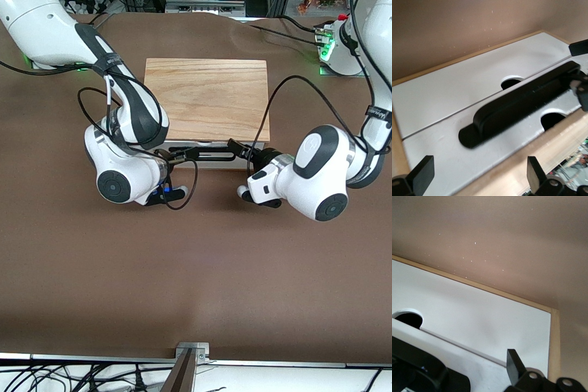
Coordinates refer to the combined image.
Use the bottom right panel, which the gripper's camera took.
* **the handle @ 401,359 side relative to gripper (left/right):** left
